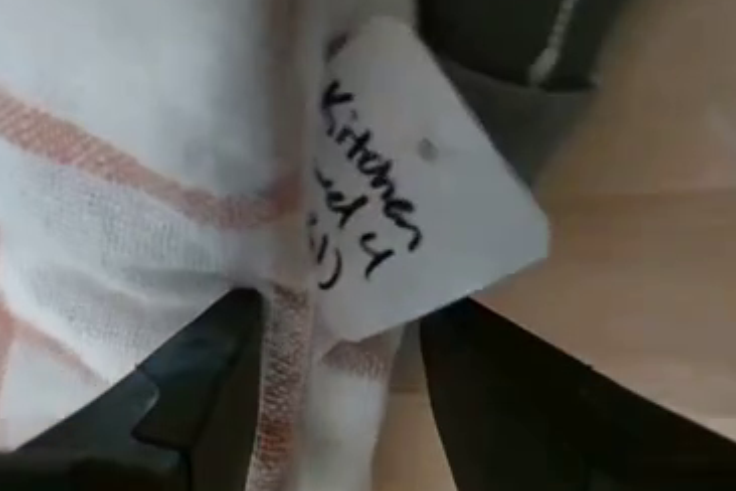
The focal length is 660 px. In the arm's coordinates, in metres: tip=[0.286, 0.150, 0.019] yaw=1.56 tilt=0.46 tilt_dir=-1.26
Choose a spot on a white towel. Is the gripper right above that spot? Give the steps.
White towel: pixel (294, 351)
Spot straight below the gripper: (351, 315)
Error right in the image ≈ -0.008 m
Error up in the image ≈ -0.006 m
Image right, in the arm's axes = (cos(yaw), sin(yaw)) = (cos(1.56), sin(1.56)) = (0.011, 1.000)
Image up, in the arm's axes = (-sin(yaw), cos(yaw)) = (-1.000, 0.011)
Move = error right * image right + error up * image up = -0.008 * (0.011, 1.000) + (-0.006) * (-1.000, 0.011) = (0.006, -0.008) m
Target = tip + move = (0.286, 0.150) + (0.006, -0.008) = (0.292, 0.142) m
Length of the move = sqrt(0.006^2 + (-0.008)^2) = 0.010 m
Lined up (within 0.02 m)? 0.010 < 0.02, so yes
